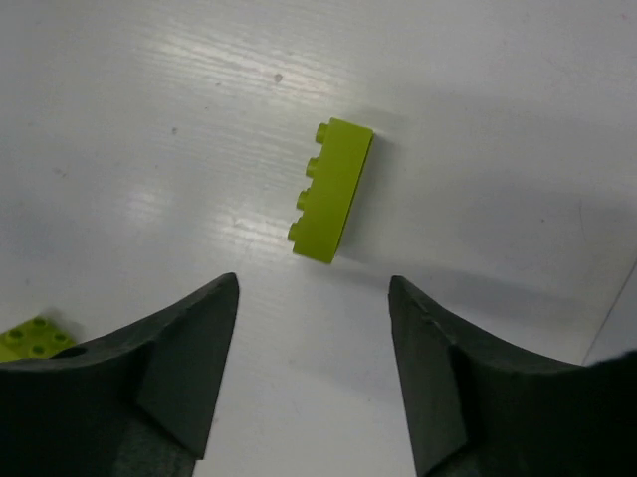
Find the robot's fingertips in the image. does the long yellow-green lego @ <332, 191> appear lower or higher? higher
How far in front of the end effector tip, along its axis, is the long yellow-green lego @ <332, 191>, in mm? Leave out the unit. 43
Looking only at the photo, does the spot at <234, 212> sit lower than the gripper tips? no
